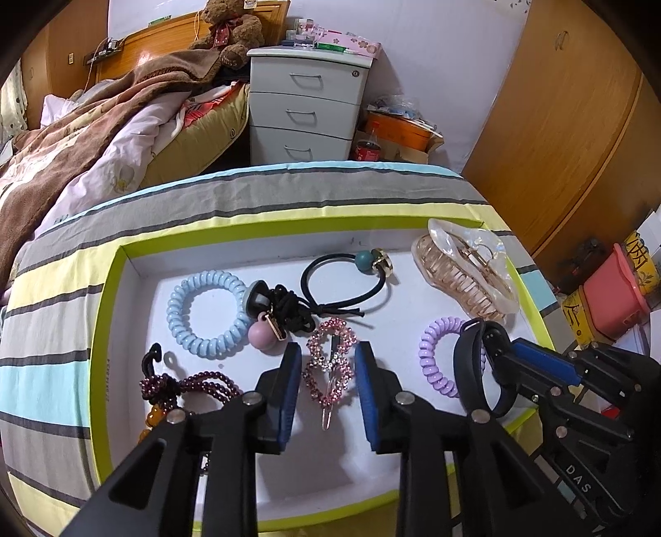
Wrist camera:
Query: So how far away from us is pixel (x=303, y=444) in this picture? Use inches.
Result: 4.2 inches
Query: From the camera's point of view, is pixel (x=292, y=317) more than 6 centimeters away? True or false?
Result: true
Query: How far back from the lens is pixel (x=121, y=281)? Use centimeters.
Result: 11.7 centimeters
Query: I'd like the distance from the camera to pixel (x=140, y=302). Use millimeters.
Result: 130 millimeters
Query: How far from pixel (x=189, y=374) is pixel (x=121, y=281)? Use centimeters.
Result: 7.1 centimeters
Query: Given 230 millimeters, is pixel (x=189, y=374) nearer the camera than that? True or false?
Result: true
